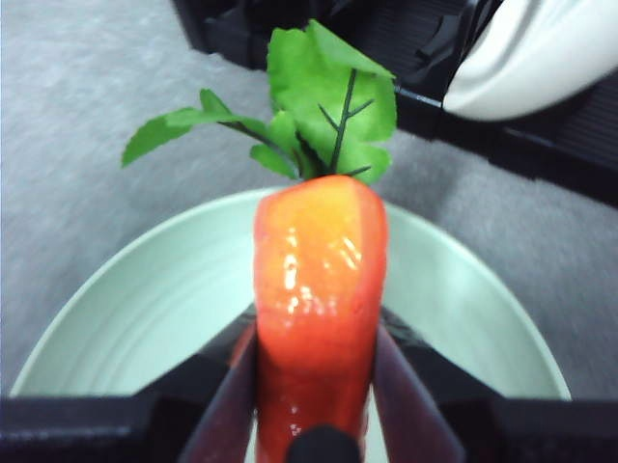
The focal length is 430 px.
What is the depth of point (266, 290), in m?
0.103
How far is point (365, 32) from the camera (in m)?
0.252
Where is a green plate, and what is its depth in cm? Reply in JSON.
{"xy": [177, 285], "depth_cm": 19.4}
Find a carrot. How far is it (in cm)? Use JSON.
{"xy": [321, 231], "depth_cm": 10.3}
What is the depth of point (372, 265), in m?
0.102
